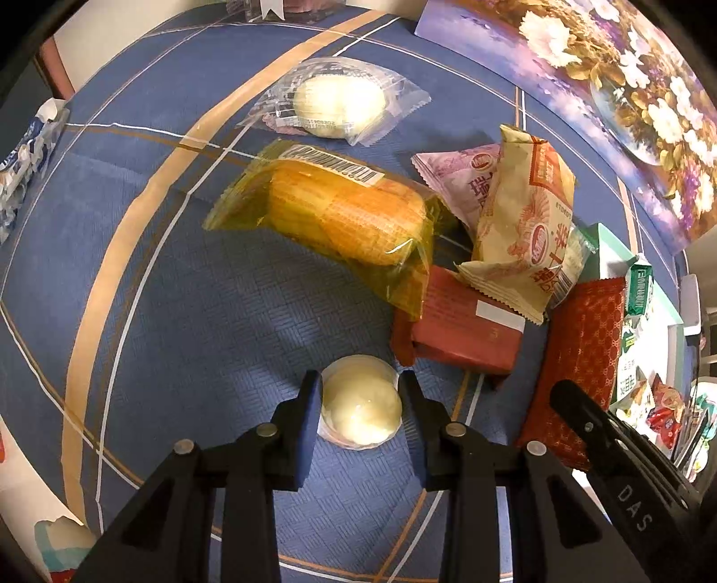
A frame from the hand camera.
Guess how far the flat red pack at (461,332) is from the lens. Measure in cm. Approximately 11.9 cm
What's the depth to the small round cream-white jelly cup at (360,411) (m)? Approximately 0.103 m
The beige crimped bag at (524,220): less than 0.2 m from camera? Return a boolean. True
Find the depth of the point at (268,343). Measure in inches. Approximately 5.1 in
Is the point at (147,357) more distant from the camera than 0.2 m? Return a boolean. False
